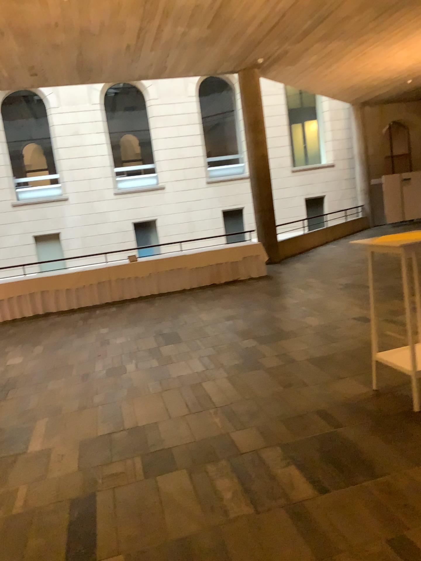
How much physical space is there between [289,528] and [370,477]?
0.58 m

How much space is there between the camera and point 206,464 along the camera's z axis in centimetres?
286

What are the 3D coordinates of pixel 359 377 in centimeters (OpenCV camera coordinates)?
(124, 85, 384)

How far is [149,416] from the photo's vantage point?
366cm

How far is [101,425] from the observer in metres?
3.62

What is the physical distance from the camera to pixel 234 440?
311cm

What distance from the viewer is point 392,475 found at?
8.19 feet

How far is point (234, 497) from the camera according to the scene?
251 centimetres

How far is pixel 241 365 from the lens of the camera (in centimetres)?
450

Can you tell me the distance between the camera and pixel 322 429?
309 centimetres

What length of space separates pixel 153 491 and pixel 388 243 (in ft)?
7.29

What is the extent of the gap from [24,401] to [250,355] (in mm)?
2216

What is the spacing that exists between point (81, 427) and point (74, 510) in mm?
1072

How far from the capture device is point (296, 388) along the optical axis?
3809mm

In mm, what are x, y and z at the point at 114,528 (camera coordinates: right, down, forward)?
(-493, 1311, 2404)

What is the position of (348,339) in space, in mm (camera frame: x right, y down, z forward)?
(1415, 665, 4738)
